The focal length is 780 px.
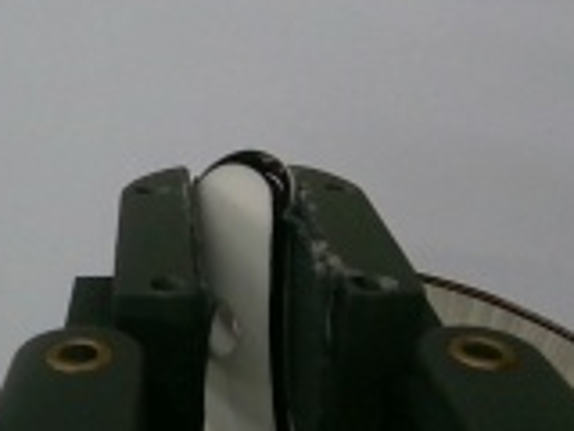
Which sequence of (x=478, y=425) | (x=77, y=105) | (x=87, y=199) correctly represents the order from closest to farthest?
1. (x=478, y=425)
2. (x=87, y=199)
3. (x=77, y=105)

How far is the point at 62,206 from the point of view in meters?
0.235

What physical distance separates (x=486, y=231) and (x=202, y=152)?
8.4cm

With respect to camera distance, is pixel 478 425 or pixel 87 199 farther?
pixel 87 199

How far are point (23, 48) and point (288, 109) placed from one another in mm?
108

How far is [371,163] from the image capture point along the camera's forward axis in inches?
8.44

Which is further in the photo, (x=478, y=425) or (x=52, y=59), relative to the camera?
(x=52, y=59)

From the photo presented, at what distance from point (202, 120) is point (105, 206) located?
3.9 centimetres

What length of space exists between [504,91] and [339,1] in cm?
6.0

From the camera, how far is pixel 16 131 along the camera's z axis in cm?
25.5

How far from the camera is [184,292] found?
81 millimetres

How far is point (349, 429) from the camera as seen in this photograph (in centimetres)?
8.3

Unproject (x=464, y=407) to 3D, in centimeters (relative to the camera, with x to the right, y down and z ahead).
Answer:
(1.5, 1.7, 6.9)

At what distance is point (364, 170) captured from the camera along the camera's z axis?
0.214 metres

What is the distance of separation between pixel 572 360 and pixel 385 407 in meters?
0.078

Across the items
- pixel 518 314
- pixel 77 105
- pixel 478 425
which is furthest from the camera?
pixel 77 105

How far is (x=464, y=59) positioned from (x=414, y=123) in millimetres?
23

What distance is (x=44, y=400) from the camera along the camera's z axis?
0.066 meters

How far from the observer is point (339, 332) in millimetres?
82

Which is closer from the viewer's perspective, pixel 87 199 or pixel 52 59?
pixel 87 199

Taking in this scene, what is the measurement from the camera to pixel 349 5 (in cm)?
24.3

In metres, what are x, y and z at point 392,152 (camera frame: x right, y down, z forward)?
(0.027, -0.016, 0.214)

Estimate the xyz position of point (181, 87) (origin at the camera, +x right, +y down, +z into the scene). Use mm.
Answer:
(-34, -40, 245)
